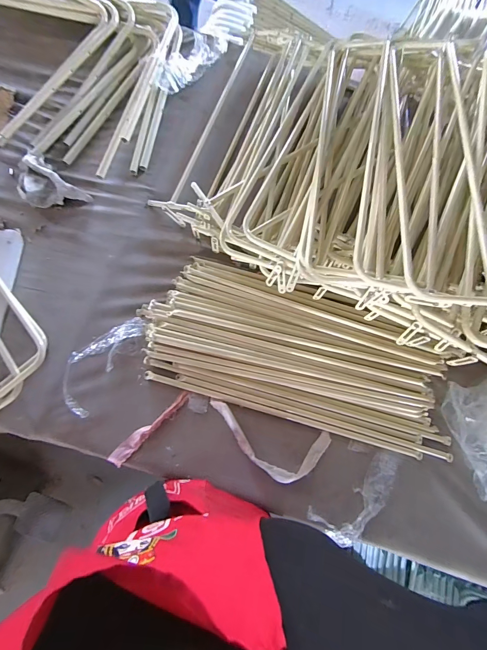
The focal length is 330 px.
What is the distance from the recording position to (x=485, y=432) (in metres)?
0.694

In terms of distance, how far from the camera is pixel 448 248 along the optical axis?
656mm

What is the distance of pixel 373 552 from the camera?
3.256 feet

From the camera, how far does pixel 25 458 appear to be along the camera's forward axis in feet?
4.186

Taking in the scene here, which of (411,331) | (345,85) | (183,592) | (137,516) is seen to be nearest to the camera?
(183,592)

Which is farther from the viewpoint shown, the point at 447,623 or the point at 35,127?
the point at 35,127

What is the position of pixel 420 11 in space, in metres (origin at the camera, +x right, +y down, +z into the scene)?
(1.025, -1.811, 1.882)

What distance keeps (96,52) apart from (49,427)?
981 millimetres

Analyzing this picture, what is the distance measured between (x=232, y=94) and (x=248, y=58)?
0.178m

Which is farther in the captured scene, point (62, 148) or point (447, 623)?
point (62, 148)

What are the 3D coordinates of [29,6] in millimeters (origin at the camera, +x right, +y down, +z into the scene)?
(-669, -992, 1016)

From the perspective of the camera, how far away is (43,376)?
27.05 inches

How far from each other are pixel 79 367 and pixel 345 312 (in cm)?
59.8

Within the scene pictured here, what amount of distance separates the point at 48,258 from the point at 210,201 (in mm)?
399

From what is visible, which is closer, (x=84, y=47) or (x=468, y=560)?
(x=468, y=560)

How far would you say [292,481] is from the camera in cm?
67.6

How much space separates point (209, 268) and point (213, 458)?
16.82 inches

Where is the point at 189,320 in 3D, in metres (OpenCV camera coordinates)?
(-0.125, -0.010, 0.749)

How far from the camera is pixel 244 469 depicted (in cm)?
68.4

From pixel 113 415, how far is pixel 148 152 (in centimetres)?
67.0

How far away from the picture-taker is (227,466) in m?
0.681

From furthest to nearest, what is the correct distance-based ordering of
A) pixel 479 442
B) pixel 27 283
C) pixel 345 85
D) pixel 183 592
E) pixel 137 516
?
pixel 345 85 > pixel 27 283 > pixel 479 442 > pixel 137 516 > pixel 183 592

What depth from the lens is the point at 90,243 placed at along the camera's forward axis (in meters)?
0.777
